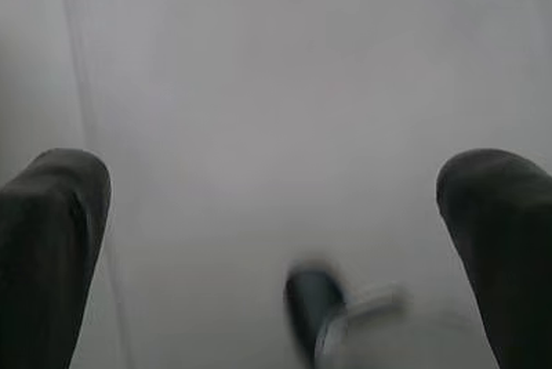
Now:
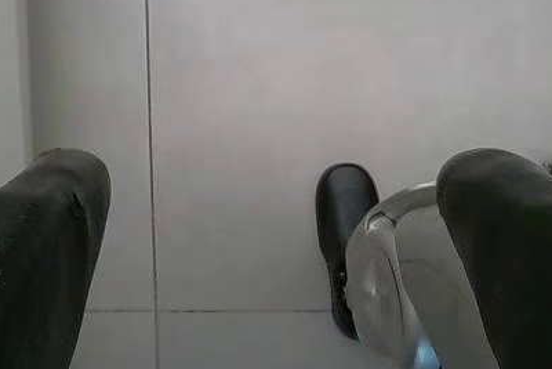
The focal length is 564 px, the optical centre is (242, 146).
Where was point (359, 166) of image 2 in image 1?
[317, 271]
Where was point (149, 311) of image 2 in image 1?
out of view
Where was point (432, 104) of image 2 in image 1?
[376, 195]
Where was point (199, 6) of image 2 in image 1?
[142, 139]
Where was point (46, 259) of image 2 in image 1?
on the gripper
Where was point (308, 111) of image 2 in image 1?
[261, 221]
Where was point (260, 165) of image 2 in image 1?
[224, 281]
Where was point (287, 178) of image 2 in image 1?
[253, 290]
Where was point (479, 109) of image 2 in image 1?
[420, 193]
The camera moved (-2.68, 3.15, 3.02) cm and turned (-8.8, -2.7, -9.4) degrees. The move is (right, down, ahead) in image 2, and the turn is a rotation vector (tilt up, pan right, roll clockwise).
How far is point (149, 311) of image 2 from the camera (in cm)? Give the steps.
In image 1: out of view, so can't triangulate
Estimated depth ≈ 66.5 cm
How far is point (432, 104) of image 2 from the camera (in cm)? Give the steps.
In image 1: (376, 195)
Lens distortion: small
Without the rotation = (376, 195) rotated by (8.8, 2.7, 9.4) degrees = (401, 132)
Parallax in x = 401 - 432 = -31 px
Pixels from centre = 401 - 242 = 159 px
Depth = (focal length · move right - pixels from centre · move ahead) / parallax = (564 · (-2.68) - 159 · 3.02) / (-31) = (-1511.52 - 480.18) / (-31) = -1991.7 / (-31) = 64.2 cm
